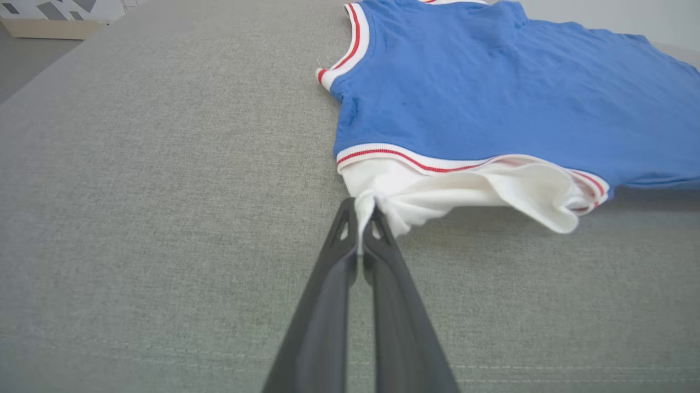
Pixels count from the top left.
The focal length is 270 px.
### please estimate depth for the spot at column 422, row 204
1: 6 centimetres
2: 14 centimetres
2

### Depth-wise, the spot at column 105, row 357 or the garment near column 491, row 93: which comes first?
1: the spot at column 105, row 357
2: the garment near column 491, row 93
1

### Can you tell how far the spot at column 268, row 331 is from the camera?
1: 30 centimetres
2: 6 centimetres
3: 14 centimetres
3

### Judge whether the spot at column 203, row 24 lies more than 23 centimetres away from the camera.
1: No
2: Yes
2

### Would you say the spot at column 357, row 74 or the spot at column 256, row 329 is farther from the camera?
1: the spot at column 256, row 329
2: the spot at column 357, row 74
2

